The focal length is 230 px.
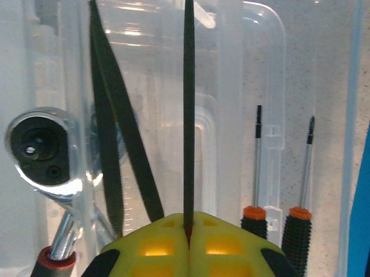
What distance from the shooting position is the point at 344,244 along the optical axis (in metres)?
0.296

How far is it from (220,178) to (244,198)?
3.8 cm

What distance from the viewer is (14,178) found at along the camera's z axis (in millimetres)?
176

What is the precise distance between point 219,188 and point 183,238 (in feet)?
0.553

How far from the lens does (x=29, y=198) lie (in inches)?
7.09

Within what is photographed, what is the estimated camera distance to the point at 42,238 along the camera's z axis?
0.609 feet

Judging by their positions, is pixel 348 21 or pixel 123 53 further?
pixel 348 21

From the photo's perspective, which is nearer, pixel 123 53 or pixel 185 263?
pixel 185 263

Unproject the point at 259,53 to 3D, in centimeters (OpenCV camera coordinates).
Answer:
(7.7, -9.1, 23.5)

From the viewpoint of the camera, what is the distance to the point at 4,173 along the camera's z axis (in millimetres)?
173

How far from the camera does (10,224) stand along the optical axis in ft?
0.581

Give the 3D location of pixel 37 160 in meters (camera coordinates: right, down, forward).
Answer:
(-0.059, 0.008, 0.089)

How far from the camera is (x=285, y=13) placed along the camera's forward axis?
240 millimetres

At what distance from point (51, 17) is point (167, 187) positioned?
0.558 ft

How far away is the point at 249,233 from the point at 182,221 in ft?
0.078

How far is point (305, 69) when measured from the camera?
0.254 meters

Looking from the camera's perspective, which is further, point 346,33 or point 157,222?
point 346,33
